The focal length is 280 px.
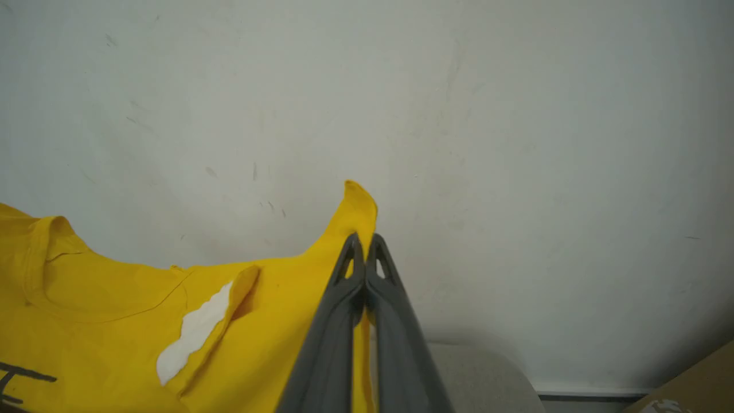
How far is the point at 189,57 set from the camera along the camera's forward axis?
0.31m

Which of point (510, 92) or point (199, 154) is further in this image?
point (199, 154)

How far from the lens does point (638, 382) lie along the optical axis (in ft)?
2.02

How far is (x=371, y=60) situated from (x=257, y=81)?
5.15 inches

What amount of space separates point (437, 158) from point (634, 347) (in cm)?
60.5

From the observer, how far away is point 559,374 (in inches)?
23.81

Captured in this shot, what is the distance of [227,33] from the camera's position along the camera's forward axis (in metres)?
0.29

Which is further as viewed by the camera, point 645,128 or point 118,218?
point 118,218

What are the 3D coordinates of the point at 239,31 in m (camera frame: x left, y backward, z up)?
(0.132, -0.293, 0.182)

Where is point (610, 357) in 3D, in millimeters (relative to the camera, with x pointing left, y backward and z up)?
(-514, -567, -318)

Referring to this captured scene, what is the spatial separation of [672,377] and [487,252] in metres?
0.64

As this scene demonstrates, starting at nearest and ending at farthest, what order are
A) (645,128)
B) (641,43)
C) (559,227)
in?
(641,43) → (645,128) → (559,227)

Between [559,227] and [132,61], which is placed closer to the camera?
[132,61]

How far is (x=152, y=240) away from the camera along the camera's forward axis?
0.46 metres

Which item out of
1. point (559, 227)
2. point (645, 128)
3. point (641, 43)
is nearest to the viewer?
point (641, 43)

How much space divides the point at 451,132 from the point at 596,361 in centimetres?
61.4

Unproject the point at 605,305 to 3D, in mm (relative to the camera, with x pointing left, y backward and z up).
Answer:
(-428, -488, -179)

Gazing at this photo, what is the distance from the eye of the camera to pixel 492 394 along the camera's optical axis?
42.7cm

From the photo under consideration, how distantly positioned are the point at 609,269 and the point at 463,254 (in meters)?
0.25

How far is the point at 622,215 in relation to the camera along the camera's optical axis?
0.39 m

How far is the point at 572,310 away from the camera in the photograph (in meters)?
0.49

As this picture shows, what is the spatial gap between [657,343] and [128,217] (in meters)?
1.00

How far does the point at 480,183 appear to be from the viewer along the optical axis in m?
0.37
